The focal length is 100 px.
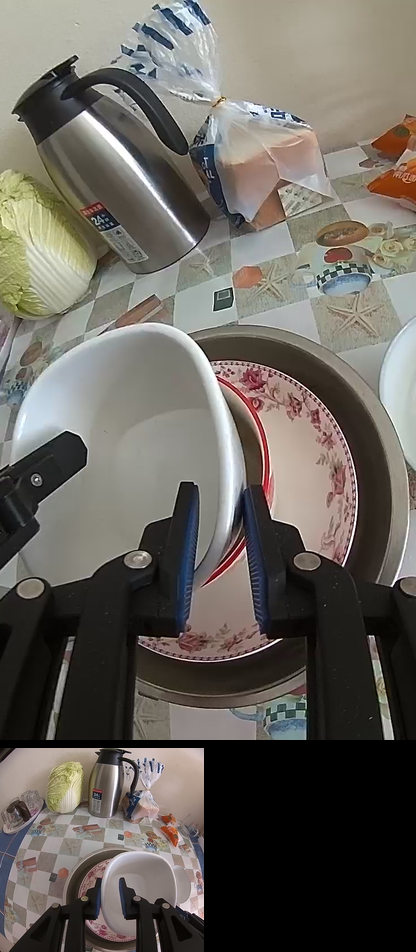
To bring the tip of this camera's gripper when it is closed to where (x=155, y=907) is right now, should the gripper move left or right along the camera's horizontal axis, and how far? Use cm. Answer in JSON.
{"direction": "right", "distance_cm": 3.5}

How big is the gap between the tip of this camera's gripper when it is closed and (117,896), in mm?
33

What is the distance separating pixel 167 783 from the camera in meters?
0.295

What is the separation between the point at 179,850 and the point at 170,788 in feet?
1.021

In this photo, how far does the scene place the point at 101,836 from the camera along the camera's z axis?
0.309 m

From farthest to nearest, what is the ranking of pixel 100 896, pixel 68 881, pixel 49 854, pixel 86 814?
pixel 86 814 > pixel 49 854 > pixel 68 881 > pixel 100 896

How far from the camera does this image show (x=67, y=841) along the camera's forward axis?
11.40 inches

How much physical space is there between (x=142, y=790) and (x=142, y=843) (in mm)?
196

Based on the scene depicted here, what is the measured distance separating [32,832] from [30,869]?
0.156 meters

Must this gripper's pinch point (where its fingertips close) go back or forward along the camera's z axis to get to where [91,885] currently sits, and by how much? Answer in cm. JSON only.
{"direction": "forward", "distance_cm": 6.2}

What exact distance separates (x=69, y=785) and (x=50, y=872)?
26.7 centimetres

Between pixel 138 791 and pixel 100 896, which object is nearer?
pixel 100 896

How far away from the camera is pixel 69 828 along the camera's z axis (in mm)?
319

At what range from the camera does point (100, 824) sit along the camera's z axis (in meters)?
0.339

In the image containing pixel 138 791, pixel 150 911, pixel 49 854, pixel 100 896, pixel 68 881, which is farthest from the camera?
pixel 138 791

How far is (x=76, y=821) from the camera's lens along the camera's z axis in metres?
0.342

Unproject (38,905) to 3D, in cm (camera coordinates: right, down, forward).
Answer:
(-17.2, 13.9, 17.9)

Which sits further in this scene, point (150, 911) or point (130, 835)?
point (130, 835)

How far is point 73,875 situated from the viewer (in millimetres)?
178

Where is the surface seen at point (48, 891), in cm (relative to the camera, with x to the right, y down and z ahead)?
(-14.2, 10.4, 20.5)

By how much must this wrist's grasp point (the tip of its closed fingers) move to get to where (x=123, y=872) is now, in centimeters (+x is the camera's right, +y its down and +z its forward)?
(2.4, -0.6, 2.4)

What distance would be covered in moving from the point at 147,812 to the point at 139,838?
101 millimetres

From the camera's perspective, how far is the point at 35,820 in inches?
13.13

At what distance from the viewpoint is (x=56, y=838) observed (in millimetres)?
292

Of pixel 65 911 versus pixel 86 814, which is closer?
pixel 65 911

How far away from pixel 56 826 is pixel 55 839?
0.063m

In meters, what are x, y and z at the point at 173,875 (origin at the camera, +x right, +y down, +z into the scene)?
(0.105, 0.036, 0.111)
